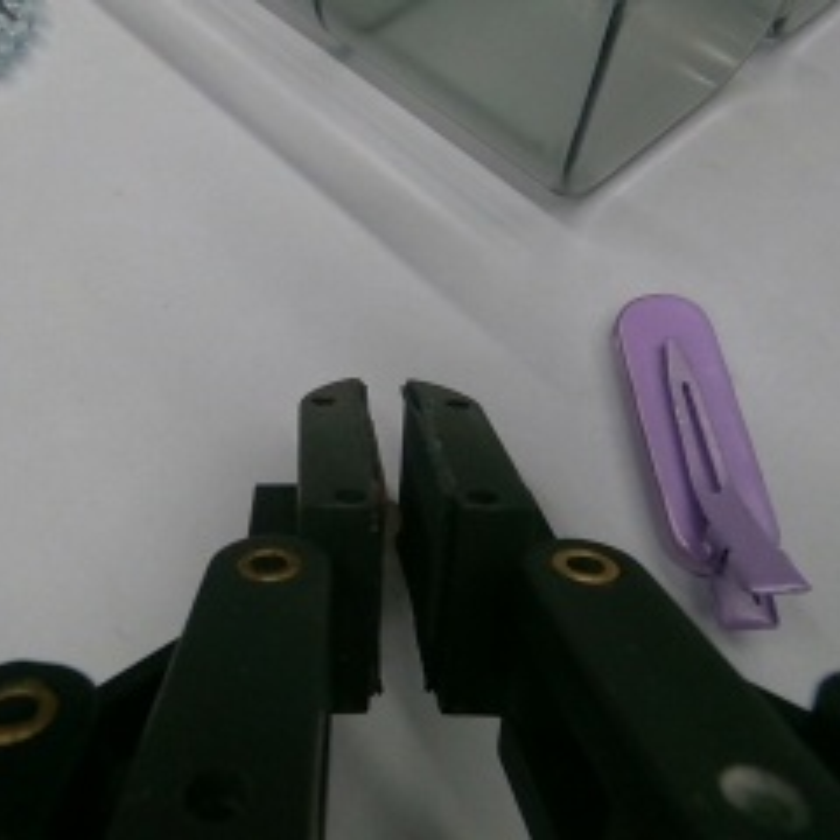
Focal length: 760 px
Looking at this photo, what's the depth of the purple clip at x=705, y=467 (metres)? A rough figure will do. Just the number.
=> 0.11
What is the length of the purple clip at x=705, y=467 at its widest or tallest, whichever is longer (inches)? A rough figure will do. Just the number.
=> 2
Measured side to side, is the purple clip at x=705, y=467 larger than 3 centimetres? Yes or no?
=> no
